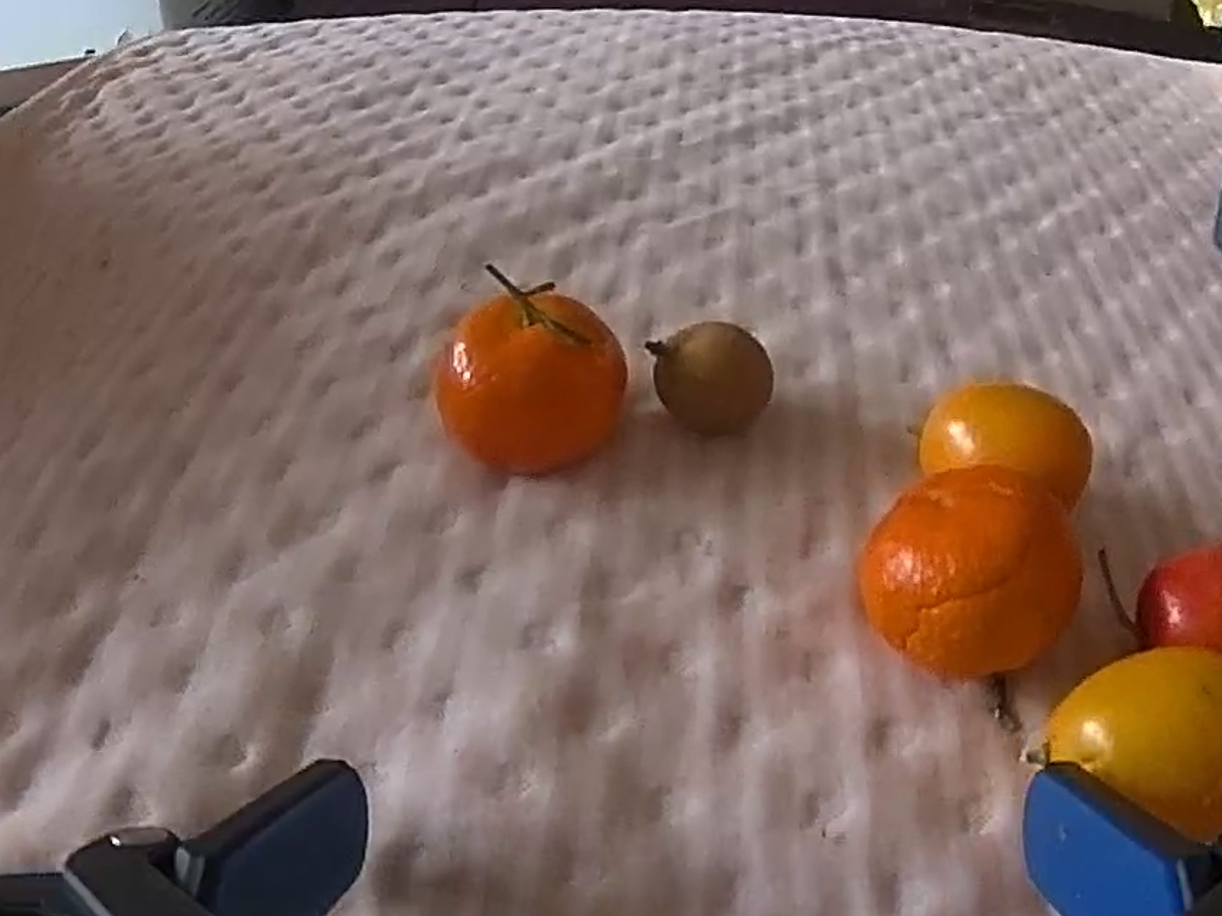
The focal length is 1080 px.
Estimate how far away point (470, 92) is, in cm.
38.8
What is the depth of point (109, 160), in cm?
34.5
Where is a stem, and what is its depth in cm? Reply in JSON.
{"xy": [531, 308], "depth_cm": 21.0}
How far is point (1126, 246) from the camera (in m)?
0.313
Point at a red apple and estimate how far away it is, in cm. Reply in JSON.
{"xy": [1214, 608], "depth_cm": 16.9}
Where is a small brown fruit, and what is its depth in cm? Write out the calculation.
Pixel: (712, 378)
Opposite edges: (656, 394), (773, 367)
Size in the image = sqrt((773 - 656)**2 + (394 - 367)**2) = 120 px
Physical size ~ 2.6 cm
Distance from the camera = focal length * physical size / size in the image = 1080 * 2.6 / 120 = 23.4 cm
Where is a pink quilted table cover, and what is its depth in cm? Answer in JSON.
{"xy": [197, 483], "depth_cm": 21.8}
